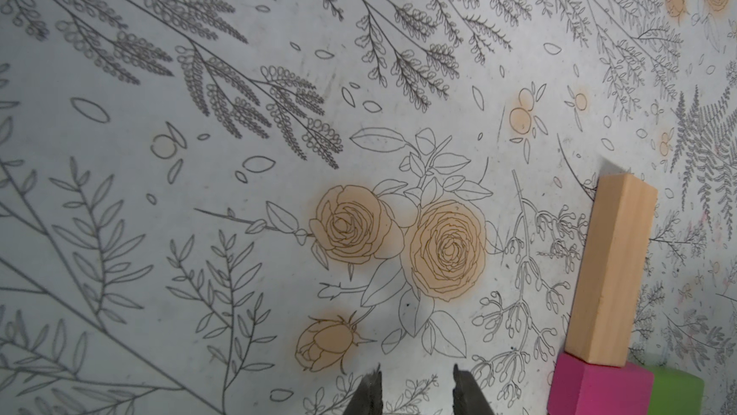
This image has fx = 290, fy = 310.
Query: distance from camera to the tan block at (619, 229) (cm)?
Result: Approximately 14.0cm.
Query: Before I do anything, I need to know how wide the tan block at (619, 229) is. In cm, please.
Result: Approximately 3.1cm.
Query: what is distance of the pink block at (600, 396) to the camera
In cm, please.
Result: Approximately 13.8cm.
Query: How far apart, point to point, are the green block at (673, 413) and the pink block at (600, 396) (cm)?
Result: Approximately 7.6cm.
